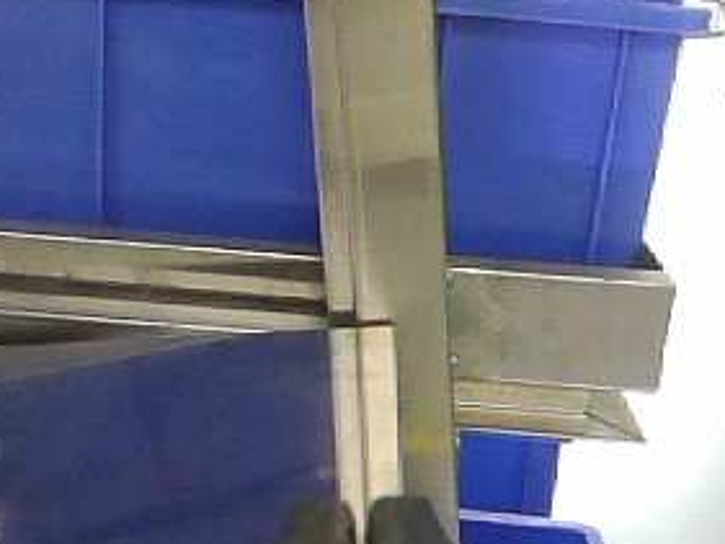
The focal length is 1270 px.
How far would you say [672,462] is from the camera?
2.274m

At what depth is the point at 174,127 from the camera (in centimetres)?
72.1

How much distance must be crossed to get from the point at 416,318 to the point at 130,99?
0.678 ft

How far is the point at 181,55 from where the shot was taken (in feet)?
2.312

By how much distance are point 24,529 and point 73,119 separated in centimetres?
30.8

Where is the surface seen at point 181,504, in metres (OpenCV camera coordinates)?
(-0.069, 0.089, 0.488)

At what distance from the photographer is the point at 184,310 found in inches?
26.86

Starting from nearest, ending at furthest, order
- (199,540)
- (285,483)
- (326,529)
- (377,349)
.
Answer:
(326,529) < (199,540) < (285,483) < (377,349)

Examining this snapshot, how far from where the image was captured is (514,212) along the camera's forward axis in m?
0.746

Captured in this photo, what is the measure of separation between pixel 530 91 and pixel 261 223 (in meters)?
0.171

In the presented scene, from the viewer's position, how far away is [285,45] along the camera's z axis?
0.701 meters

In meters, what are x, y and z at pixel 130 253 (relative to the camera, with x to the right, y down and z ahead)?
(-0.126, -0.010, 0.694)

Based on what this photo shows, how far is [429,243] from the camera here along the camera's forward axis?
643 millimetres

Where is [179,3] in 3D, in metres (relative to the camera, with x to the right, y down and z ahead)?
(-0.099, -0.145, 0.694)

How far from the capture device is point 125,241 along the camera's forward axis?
2.281ft

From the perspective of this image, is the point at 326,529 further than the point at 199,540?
No

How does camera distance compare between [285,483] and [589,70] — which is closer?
[285,483]

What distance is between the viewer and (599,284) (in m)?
0.714

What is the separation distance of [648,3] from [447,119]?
12.6 centimetres

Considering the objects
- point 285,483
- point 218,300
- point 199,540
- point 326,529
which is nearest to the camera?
point 326,529

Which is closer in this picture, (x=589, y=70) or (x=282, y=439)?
(x=282, y=439)

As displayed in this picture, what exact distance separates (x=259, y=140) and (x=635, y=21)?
21.6 cm

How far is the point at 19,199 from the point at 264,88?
15.7cm
